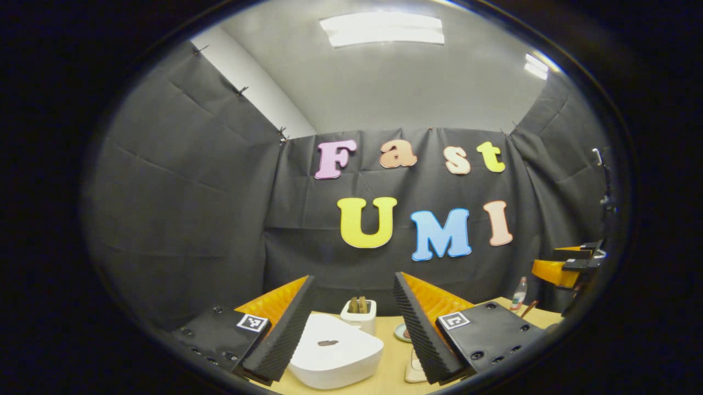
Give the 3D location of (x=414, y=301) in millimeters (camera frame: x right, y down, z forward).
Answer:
(45, 83, 101)

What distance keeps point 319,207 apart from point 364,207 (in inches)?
11.43

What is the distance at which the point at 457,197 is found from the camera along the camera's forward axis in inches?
36.04

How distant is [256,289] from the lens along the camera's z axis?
90.0 cm

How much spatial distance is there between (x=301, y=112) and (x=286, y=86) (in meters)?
0.69

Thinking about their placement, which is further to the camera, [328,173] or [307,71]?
[307,71]

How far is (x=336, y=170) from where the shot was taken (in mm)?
1219

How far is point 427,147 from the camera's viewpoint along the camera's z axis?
111.3cm

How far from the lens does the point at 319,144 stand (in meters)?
1.37

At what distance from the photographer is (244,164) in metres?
1.00

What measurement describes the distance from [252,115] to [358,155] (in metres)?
0.92

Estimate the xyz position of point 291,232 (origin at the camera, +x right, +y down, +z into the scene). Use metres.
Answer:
(-0.399, 0.239, 1.090)

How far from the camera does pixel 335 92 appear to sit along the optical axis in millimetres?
2276

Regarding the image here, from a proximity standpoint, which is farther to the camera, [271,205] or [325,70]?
[325,70]

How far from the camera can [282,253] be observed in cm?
104.6

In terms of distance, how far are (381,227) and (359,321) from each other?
1.962ft

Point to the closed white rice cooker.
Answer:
(336,354)

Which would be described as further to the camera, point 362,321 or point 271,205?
point 271,205
